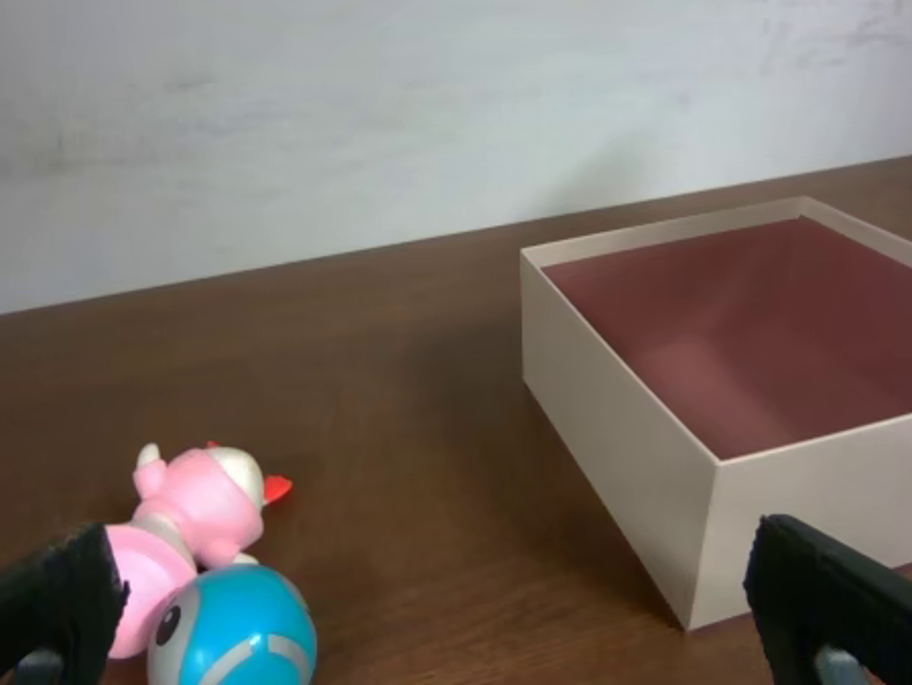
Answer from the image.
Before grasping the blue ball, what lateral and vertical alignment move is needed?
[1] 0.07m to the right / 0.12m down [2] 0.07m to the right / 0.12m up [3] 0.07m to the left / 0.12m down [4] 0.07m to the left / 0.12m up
[3] 0.07m to the left / 0.12m down
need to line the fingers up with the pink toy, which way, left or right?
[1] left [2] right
[1] left
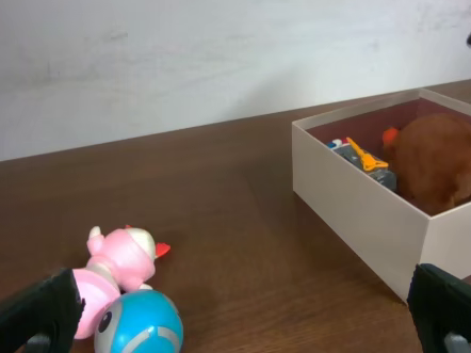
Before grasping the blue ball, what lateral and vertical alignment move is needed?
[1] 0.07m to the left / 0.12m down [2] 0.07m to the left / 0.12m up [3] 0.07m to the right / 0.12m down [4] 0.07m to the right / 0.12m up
[1] 0.07m to the left / 0.12m down
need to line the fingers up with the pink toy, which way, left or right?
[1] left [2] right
[1] left
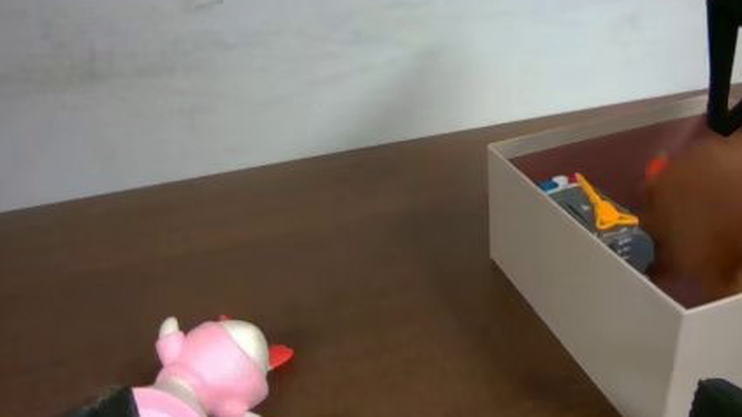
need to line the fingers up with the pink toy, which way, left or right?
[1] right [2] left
[2] left
